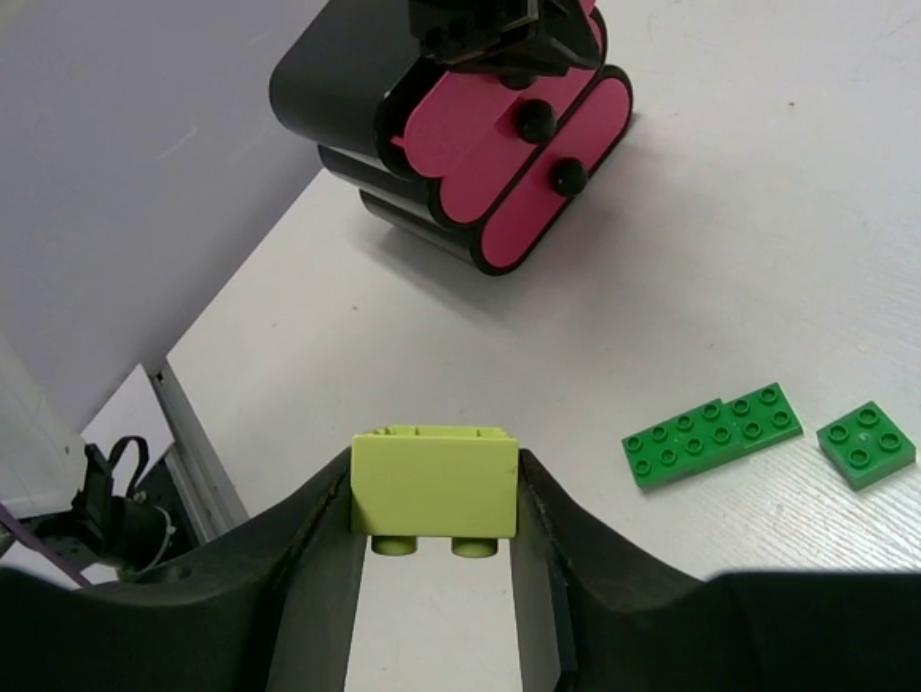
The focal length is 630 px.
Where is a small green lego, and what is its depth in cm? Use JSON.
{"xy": [867, 440], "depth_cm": 31.3}
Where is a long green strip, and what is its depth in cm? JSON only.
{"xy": [714, 434], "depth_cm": 35.4}
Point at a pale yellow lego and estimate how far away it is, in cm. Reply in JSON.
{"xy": [437, 482], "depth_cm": 12.3}
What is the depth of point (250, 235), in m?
0.828
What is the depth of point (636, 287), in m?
0.454
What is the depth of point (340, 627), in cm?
11.0
